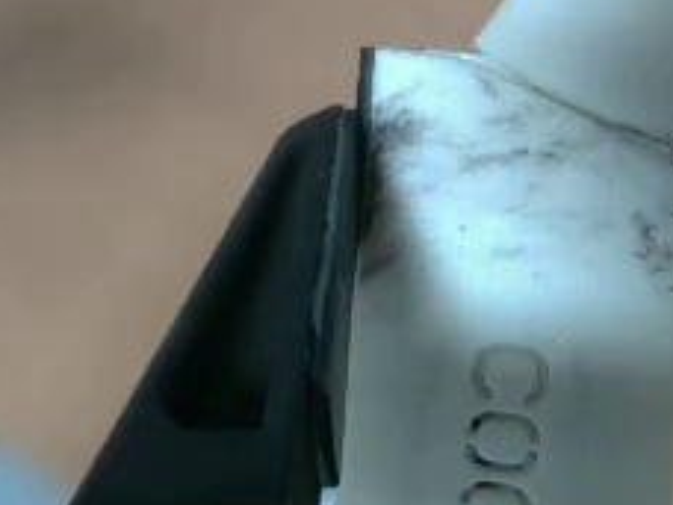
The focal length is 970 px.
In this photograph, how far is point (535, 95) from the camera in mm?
119

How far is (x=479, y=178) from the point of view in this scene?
0.119m

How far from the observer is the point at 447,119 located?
12.0cm

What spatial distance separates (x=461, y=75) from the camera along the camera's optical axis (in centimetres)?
12.0

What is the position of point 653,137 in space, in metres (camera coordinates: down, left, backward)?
(-0.014, -0.040, -0.118)

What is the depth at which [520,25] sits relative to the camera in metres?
0.117

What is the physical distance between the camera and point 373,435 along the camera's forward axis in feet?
0.415

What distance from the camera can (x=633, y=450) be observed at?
0.123 metres

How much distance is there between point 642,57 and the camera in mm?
113

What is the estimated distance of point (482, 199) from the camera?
0.119 m
